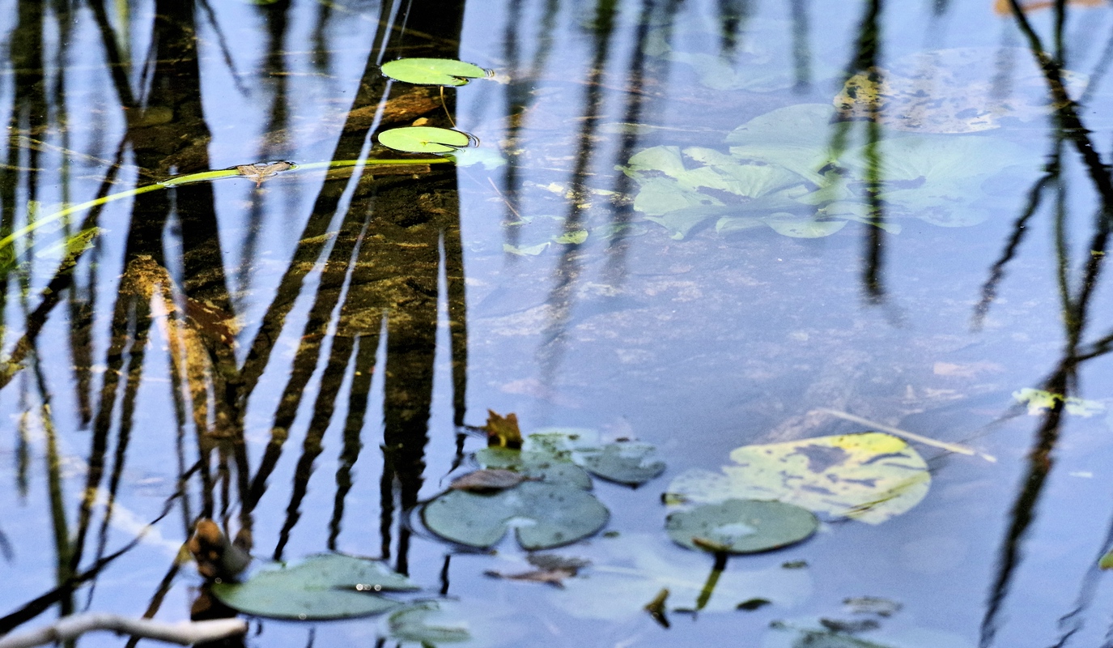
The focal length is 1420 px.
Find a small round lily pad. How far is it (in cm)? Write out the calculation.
Position in the image: (317, 589)
Edges: (217, 596), (413, 582)
Apparent size = √((413 - 217)² + (596 - 582)²) = 196 px
Actual size ≈ 10.8 cm
Distance from the camera = focal length × actual size / apparent size = 1420 × 10.8 / 196 = 78.2 cm
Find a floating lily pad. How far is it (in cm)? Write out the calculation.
Position in the image: (817, 477)
Edges: (673, 481), (928, 475)
Apparent size = √((928 - 673)² + (481 - 475)²) = 255 px
Actual size ≈ 15.4 cm
Distance from the camera = focal length × actual size / apparent size = 1420 × 15.4 / 255 = 85.8 cm
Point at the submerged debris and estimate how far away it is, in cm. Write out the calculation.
Position in the image: (546, 569)
Edges: (484, 573), (590, 564)
Apparent size = √((590 - 484)² + (573 - 564)²) = 106 px
Actual size ≈ 6.0 cm
Distance from the camera = focal length × actual size / apparent size = 1420 × 6.0 / 106 = 80.4 cm
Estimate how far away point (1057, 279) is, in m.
1.064
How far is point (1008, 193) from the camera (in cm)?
119.9
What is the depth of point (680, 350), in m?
0.990
